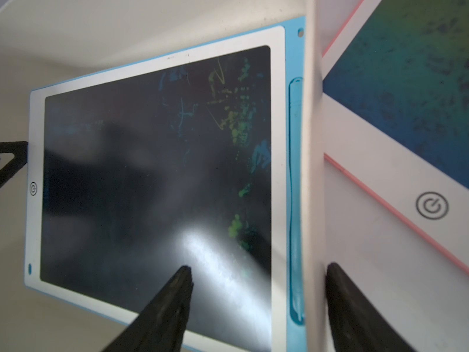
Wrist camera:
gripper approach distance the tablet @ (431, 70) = 5.0 centimeters
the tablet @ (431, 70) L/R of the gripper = right
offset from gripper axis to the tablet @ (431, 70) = right: 9.1 centimeters; up: 8.5 centimeters
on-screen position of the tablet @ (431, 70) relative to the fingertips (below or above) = above
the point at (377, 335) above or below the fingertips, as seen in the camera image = below
